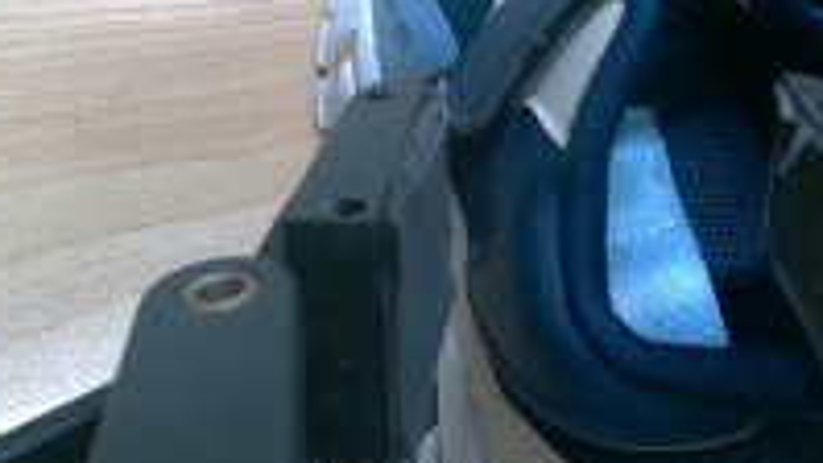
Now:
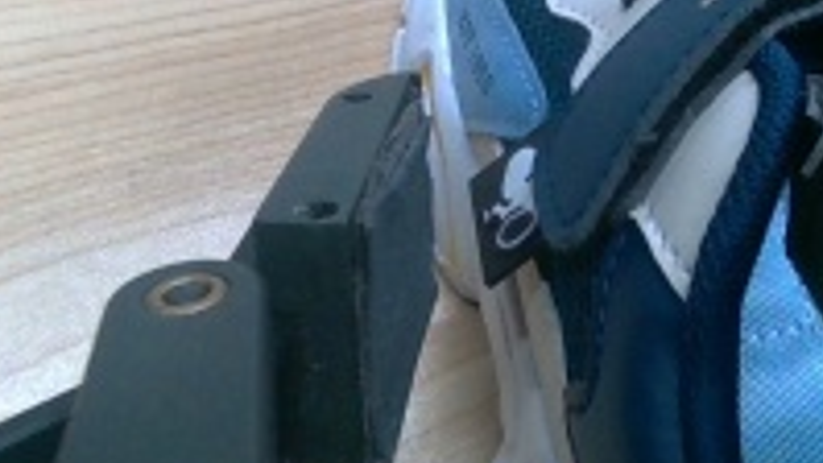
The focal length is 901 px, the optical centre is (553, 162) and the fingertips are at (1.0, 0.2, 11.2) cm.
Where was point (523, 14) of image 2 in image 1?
out of view
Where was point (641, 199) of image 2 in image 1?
[534, 90]
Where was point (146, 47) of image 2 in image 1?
[96, 18]
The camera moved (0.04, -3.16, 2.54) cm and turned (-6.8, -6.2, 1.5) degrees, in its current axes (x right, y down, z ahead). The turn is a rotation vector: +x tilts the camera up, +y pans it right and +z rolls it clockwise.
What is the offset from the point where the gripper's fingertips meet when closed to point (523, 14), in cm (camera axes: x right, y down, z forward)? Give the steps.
Same point in image 1: out of view, so can't triangulate
Depth by eye: about 14.5 cm
Right of the camera = (x - centre x) * depth / focal length = (523 - 553) * 14.5 / 901 = -0.5 cm
Down from the camera = (y - centre y) * depth / focal length = (14 - 162) * 14.5 / 901 = -2.4 cm
From the fingertips = (right, down, depth) - fingertips = (-0.5, -2.4, 14.5) - (1.0, 0.2, 11.2) = (-1.5, -2.6, 3.3) cm
Is that point where the fingertips would close? no
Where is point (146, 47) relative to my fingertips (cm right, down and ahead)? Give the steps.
Same point in image 1: (96, 18)
Lens distortion: small
With the camera's turn undone = (96, 18) rotated by (6.8, 6.2, -1.5) degrees = (198, -74)
Shift in y = -74 - 47 = -121 px
Pixels from centre = -74 - 162 = -236 px
Depth = (focal length * move down - pixels from centre * move ahead) / shift = (901 * (-3.16) - (-236) * 2.54) / (-121) = (-2847.16 - (-599.44)) / (-121) = -2247.72 / (-121) = 18.6 cm
Right of the camera = (x - centre x) * depth / focal length = (146 - 553) * 18.6 / 901 = -8.4 cm
Down from the camera = (y - centre y) * depth / focal length = (47 - 162) * 18.6 / 901 = -2.4 cm
From the fingertips = (right, down, depth) - fingertips = (-8.4, -2.4, 18.6) - (1.0, 0.2, 11.2) = (-9.4, -2.6, 7.4) cm
Is that point where the fingertips would close? no
